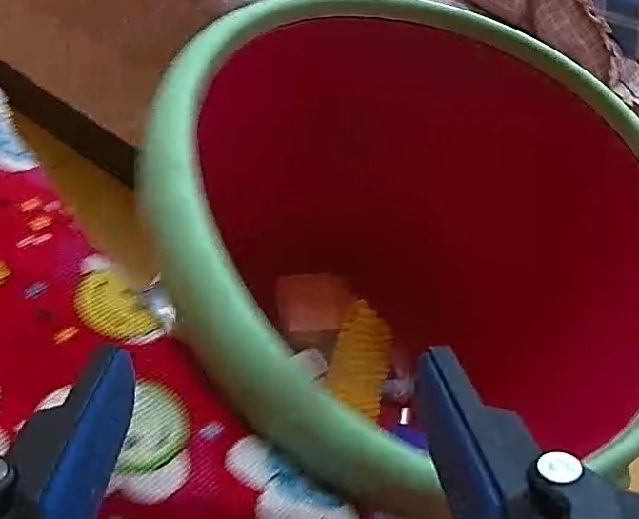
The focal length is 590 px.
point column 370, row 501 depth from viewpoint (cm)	15.8
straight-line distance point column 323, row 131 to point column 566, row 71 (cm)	13.7
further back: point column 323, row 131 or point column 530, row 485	point column 323, row 131
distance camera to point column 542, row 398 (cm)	28.5
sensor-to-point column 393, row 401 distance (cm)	40.2
